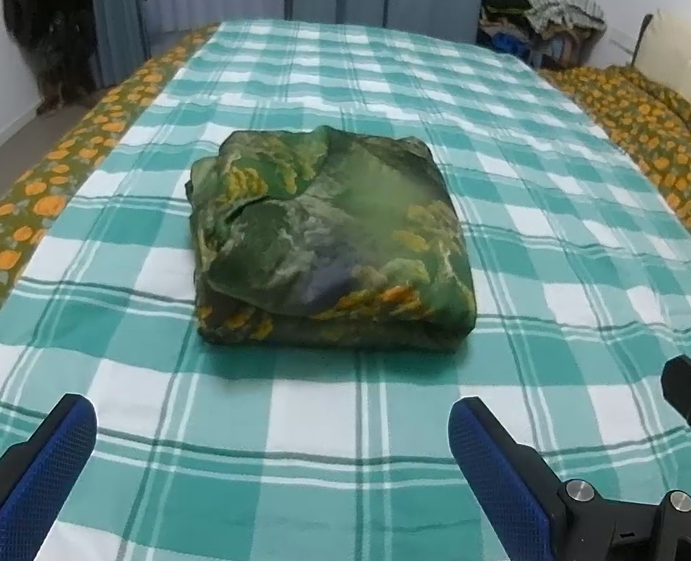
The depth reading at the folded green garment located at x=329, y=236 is 34.5 centimetres.
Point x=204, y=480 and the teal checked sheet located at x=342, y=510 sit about 10.7 centimetres from each other.
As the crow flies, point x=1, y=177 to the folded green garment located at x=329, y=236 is 192.1 centimetres.
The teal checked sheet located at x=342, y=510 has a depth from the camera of 28.3 centimetres.
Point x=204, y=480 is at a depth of 28.2 centimetres.
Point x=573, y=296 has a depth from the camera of 50.0 centimetres.
